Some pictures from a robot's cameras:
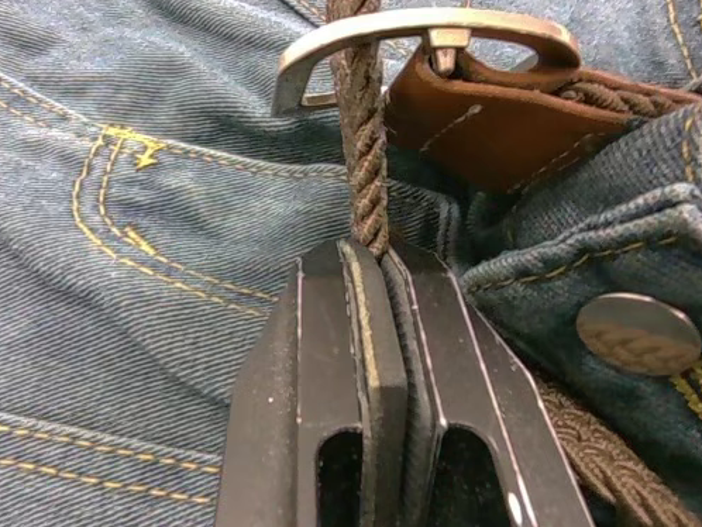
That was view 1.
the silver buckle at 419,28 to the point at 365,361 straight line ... 0.044 m.
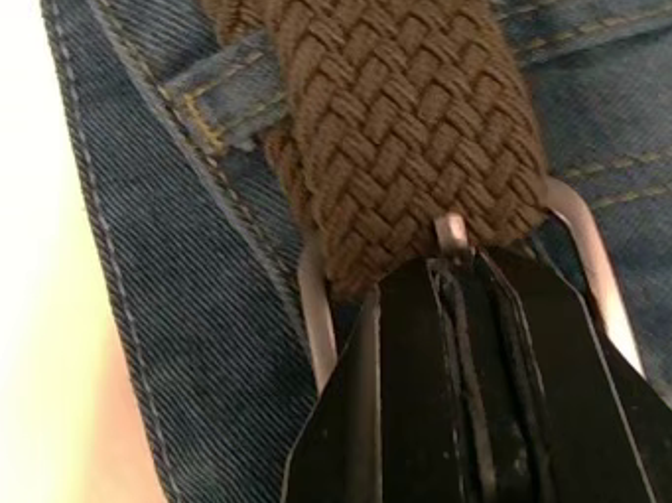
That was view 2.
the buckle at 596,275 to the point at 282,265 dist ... 0.041 m.
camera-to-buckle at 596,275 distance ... 0.089 m.
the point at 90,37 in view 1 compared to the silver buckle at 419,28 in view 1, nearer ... The silver buckle at 419,28 in view 1.
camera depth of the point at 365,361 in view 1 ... 0.064 m.
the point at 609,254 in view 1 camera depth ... 0.075 m.
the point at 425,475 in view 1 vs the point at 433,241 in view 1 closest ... The point at 425,475 in view 1.
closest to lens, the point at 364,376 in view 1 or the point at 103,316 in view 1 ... The point at 364,376 in view 1.
